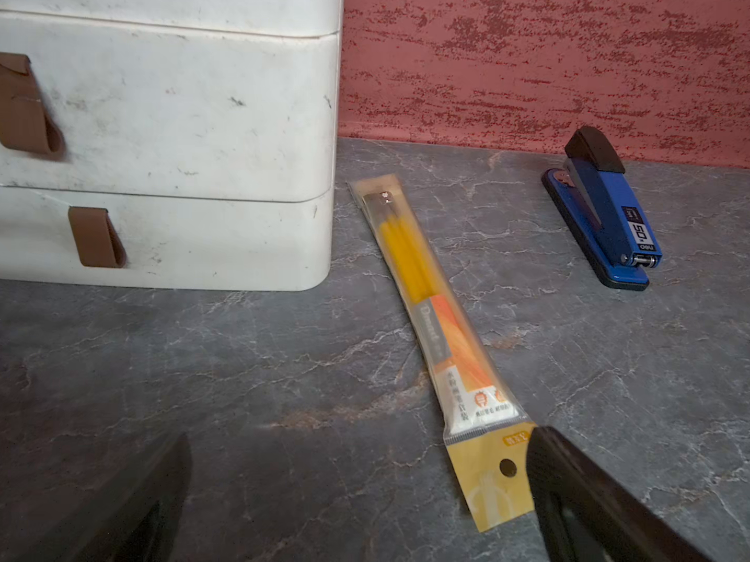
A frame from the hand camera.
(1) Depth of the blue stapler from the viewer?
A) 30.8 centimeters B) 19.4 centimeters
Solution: A)
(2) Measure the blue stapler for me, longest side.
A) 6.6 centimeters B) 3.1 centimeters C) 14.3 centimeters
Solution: C)
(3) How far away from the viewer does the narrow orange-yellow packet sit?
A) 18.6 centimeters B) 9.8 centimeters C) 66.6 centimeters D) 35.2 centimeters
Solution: A)
